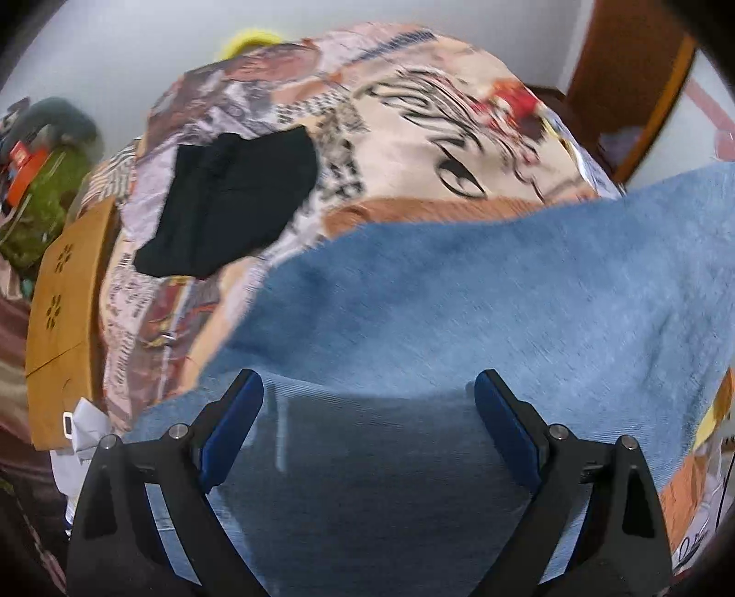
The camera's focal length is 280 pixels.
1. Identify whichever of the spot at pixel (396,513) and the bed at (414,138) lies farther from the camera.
The bed at (414,138) is further away.
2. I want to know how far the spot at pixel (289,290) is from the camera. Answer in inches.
Roughly 6.6 in from the viewpoint.
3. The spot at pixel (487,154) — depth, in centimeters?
Somewhere near 26.5 cm.
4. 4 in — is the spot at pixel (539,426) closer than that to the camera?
yes
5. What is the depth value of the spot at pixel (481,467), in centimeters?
It's about 10.1 cm away.
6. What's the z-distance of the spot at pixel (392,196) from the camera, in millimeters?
About 229 mm.
